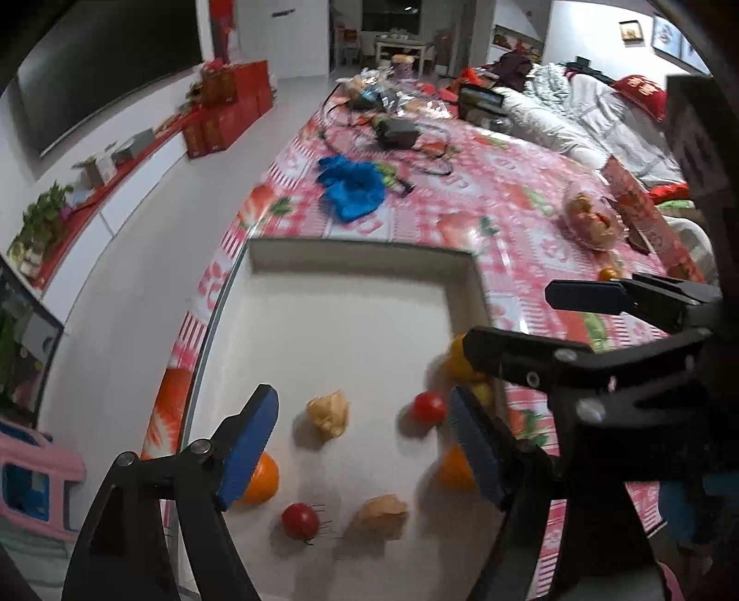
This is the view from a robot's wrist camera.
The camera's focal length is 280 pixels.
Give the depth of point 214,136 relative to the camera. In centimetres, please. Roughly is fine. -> The camera is separated from point 214,136 by 152 centimetres.
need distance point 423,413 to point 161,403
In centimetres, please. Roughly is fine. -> The distance separating point 423,413 and point 161,403 is roughly 18 centimetres.
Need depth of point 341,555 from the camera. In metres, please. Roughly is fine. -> Measured from the camera, point 341,555 is 0.13 metres away.
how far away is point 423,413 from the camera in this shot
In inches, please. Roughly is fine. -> In camera coordinates, point 423,413 has a depth of 7 inches.
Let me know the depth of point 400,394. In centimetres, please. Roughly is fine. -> Seen from the camera, point 400,394 lies at a depth of 20 centimetres.
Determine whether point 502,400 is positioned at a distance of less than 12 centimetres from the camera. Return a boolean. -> False
